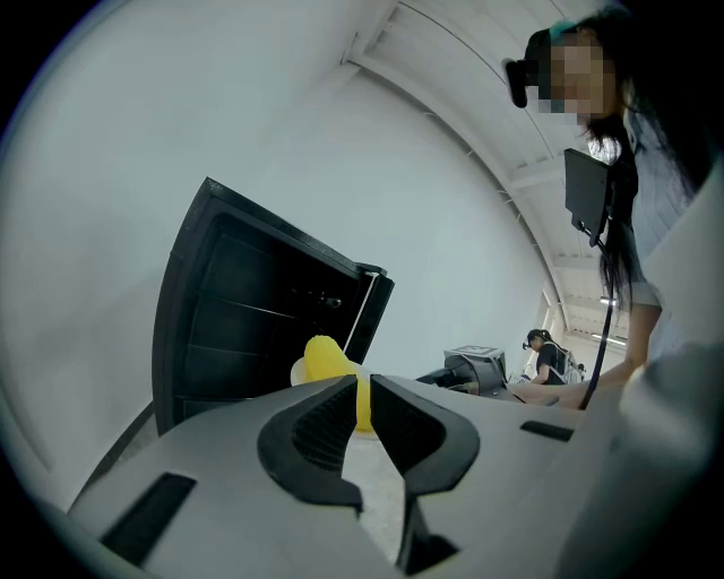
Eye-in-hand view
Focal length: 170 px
<question>Which is farther from the spot the photo was taken from, the surface at (384, 327) or the surface at (248, 331)?</question>
<answer>The surface at (384, 327) is the more distant one.</answer>
<question>How far do you reckon the fridge at pixel (261, 329) is from the surface at (476, 285)?</question>
<answer>I'd say 171.3 cm.</answer>
<question>Which is further into the scene, the surface at (275, 205) or the fridge at pixel (261, 329)?</question>
<answer>The farther one is the surface at (275, 205).</answer>
<question>So how far away from us is the surface at (476, 285) in this picture?</question>
<answer>That's 145.8 cm.</answer>
<question>Please give distance of the surface at (275, 205) from the surface at (384, 327).</question>
<answer>Around 101.0 cm.</answer>
<question>Between the surface at (255, 330) and the surface at (385, 208), which is nearer the lens?</question>
<answer>The surface at (255, 330) is nearer.</answer>
